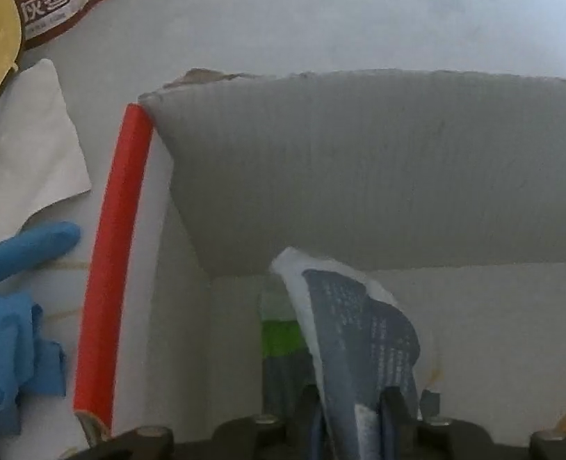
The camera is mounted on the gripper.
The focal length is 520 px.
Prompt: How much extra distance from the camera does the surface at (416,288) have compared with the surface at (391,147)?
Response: That's about 5.9 cm.

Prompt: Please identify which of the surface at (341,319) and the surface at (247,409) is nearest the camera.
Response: It looks like the surface at (341,319) is nearer.

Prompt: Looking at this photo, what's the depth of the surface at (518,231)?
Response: 19.0 cm or so.

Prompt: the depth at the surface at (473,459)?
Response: It's 7.8 cm away.

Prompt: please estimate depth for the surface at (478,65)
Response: It's about 30.4 cm away.

